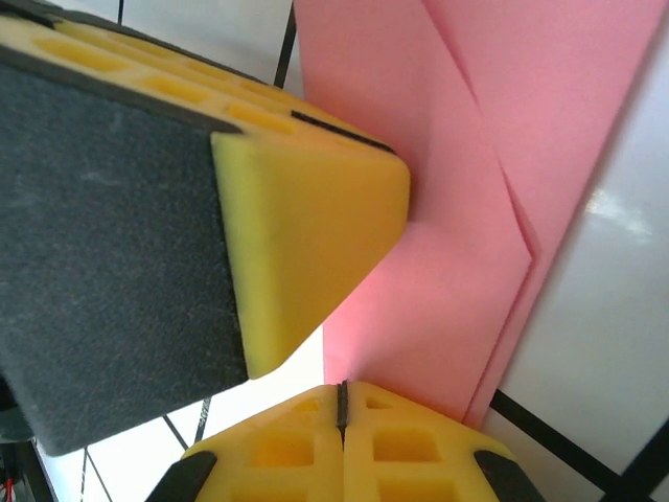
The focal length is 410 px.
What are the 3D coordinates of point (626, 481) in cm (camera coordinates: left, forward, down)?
(-4.4, 6.2, 3.4)

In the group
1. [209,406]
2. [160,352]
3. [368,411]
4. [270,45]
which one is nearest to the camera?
[160,352]

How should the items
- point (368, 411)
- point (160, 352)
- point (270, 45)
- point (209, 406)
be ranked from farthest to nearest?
point (209, 406), point (270, 45), point (368, 411), point (160, 352)

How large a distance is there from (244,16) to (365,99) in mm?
49

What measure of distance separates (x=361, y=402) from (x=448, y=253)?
33 millimetres

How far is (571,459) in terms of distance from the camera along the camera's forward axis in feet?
0.220

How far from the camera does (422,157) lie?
7.9 centimetres

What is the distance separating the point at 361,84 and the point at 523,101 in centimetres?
3.4

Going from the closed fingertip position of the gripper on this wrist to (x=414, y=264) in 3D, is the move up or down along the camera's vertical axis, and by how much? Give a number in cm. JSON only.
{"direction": "up", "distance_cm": 3.3}

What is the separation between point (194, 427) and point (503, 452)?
0.404 feet

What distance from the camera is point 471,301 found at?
0.248 ft

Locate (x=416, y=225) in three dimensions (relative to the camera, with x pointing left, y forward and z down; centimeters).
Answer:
(-1.6, 8.1, -0.6)

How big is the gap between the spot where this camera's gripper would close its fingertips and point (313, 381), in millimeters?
16

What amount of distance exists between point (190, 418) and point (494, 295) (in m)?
0.127

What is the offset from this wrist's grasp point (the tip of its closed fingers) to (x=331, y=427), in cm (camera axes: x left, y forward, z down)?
(0.2, -2.2, -0.5)

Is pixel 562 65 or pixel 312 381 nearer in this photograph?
pixel 562 65

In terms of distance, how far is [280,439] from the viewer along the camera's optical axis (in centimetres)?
7.1

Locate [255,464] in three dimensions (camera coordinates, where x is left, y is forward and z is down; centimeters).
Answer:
(1.3, 6.8, 3.5)

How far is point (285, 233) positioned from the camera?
2.00 inches

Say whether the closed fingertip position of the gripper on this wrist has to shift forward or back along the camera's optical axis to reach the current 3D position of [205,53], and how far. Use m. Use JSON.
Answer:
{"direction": "forward", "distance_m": 0.029}

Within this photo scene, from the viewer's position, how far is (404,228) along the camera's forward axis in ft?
0.246

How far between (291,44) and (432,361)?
7.9 cm

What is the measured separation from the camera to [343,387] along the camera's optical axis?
0.281 feet

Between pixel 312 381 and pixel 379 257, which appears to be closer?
pixel 379 257

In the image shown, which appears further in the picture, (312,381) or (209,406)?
(209,406)

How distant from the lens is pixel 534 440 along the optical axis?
7.1 cm

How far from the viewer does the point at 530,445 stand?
2.80 inches
